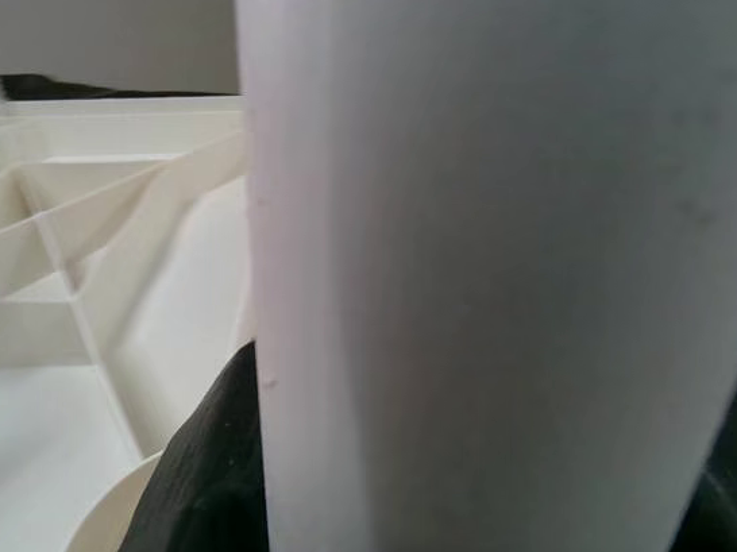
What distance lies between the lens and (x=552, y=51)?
0.043m

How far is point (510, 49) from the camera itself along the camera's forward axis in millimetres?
43

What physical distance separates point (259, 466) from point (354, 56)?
4.4cm

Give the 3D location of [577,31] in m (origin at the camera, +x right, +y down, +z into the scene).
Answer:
(0.016, -0.019, 0.042)

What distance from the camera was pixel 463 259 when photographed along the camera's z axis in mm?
49

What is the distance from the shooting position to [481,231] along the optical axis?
4.8 centimetres

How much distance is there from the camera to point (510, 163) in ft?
0.149

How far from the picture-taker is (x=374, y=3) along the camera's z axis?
0.043 meters

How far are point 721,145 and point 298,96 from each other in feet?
0.119

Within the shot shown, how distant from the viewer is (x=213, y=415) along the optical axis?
0.066 m

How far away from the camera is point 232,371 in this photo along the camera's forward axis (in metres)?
0.073

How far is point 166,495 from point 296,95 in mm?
45

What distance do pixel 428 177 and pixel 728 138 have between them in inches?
1.00

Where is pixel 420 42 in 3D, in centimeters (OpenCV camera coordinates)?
(0.4, -1.9, 4.4)

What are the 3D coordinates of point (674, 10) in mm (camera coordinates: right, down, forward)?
(23, -20, 42)

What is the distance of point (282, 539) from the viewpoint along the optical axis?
2.36 inches

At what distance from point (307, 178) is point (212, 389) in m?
0.037
